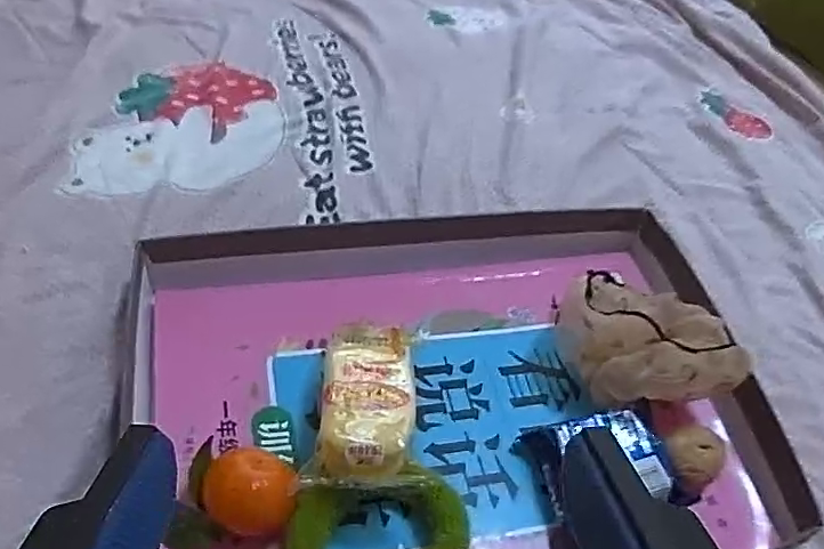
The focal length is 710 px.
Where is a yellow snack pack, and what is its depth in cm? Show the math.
Position in the image: (364, 430)
Endpoints: (321, 399), (413, 409)
Apparent size = sqrt((413 - 321)^2 + (409 - 399)^2) = 93 px
Actual size: about 3.8 cm
Distance = focal length * actual size / apparent size = 710 * 3.8 / 93 = 29.0 cm
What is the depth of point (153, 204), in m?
0.417
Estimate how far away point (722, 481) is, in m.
0.309
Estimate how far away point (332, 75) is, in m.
0.535
